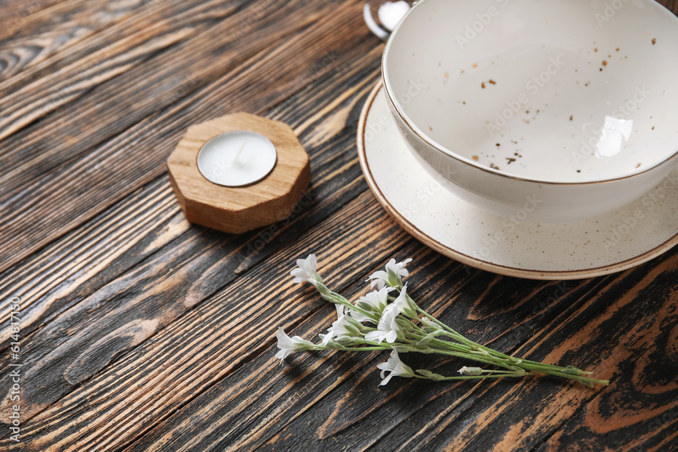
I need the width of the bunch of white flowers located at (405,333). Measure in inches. 2.2
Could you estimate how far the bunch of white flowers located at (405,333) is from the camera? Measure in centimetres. 34.5
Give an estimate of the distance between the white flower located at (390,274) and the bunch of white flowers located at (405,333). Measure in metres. 0.027
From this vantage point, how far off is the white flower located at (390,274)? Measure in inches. 13.9
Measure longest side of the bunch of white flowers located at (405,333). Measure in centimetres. 14.5
